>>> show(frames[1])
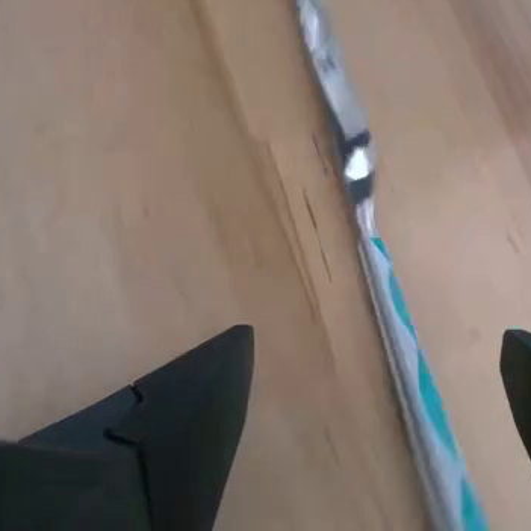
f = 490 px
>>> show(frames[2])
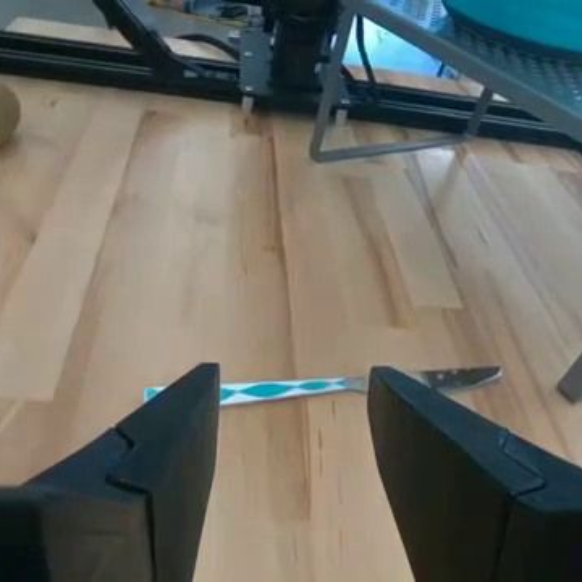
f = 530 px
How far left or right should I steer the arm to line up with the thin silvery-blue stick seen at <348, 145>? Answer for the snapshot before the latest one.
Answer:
left: 0.8 cm
